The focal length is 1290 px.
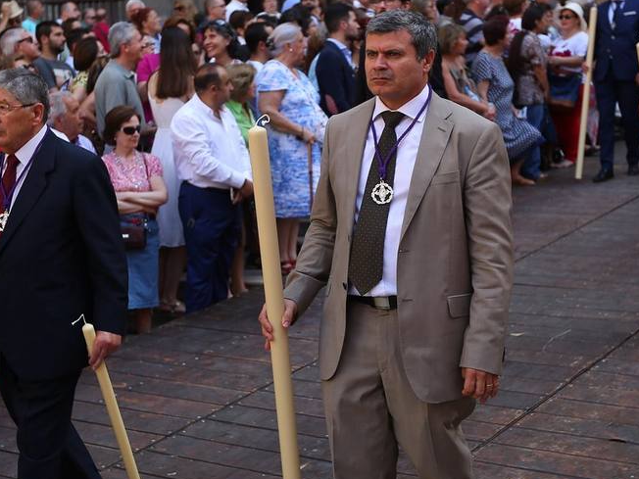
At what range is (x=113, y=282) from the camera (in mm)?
5064

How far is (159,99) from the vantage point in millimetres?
9730

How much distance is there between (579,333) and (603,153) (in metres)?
5.18

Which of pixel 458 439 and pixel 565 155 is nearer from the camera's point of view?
pixel 458 439

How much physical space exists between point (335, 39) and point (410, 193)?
6913 mm

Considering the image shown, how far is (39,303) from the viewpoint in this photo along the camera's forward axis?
16.4 feet

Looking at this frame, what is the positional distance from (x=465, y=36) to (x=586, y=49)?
2.88 meters

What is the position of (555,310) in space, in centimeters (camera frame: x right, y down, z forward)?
(152, 46, 831)

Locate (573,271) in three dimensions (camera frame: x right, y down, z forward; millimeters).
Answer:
(1832, 233, 9261)

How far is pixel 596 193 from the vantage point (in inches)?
476

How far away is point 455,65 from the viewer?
1088 centimetres

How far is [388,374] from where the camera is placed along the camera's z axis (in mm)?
4218

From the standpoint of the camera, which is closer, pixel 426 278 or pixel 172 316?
pixel 426 278

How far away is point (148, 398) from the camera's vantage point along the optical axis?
7161 mm

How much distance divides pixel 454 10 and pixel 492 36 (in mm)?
2090

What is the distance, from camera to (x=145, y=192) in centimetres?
863

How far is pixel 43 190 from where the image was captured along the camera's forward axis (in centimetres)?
500

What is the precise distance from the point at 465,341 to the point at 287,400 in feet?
2.06

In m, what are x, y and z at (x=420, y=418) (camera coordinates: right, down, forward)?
(0.33, 0.58, 4.21)

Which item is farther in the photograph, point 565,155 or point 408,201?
point 565,155

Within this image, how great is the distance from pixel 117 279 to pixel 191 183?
387 cm

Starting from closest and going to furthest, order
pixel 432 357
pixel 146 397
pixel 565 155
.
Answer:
pixel 432 357 < pixel 146 397 < pixel 565 155

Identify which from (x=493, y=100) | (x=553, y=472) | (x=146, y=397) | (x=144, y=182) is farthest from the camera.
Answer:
(x=493, y=100)
